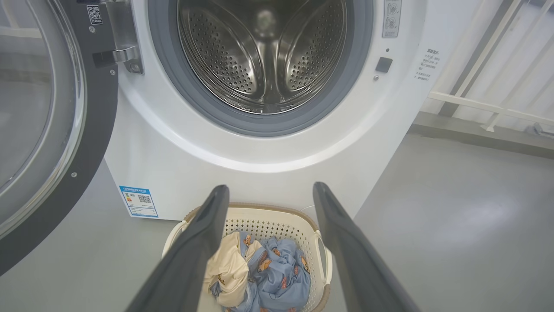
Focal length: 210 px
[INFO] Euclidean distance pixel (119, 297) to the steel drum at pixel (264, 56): 65.0 cm.
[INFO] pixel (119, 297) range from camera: 39.2 cm.
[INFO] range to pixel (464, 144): 123.5 cm.
